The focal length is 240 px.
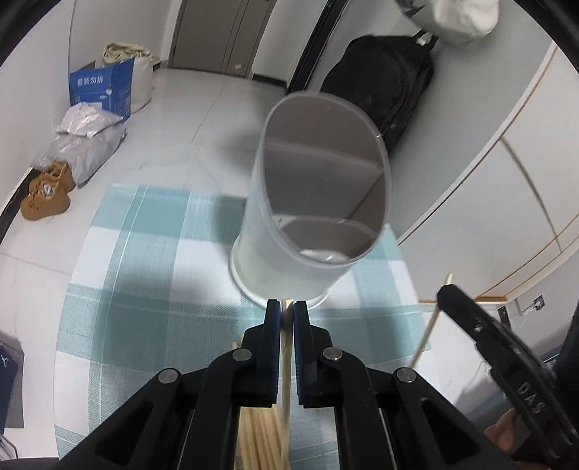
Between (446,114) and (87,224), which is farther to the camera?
(87,224)

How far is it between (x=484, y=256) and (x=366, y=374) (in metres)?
0.717

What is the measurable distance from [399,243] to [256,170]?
15.04 inches

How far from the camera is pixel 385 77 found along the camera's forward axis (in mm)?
320

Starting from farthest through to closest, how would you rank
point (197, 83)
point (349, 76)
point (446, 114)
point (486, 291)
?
point (197, 83)
point (486, 291)
point (349, 76)
point (446, 114)

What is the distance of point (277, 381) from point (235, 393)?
15mm

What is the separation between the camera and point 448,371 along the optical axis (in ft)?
2.368

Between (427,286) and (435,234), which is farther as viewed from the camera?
(427,286)

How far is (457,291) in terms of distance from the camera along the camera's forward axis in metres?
0.122

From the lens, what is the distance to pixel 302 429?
0.166 metres

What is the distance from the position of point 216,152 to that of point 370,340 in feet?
3.503

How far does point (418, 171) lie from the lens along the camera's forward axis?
0.393 meters

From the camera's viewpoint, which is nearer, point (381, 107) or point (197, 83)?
point (381, 107)

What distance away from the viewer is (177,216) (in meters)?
0.268

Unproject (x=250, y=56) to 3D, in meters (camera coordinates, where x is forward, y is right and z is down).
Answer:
(1.829, -0.363, -1.775)

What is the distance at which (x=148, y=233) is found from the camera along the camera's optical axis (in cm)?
23.9

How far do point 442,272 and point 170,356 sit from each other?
2.216 ft

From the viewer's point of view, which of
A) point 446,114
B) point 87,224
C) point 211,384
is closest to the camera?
point 211,384

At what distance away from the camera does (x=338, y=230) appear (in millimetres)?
181

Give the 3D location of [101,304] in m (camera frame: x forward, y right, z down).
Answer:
(0.170, -0.184, 0.064)

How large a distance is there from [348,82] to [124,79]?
1.135m

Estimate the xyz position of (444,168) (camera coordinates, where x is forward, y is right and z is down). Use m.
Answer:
(0.331, 0.264, -0.118)

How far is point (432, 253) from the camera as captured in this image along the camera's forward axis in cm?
48.0
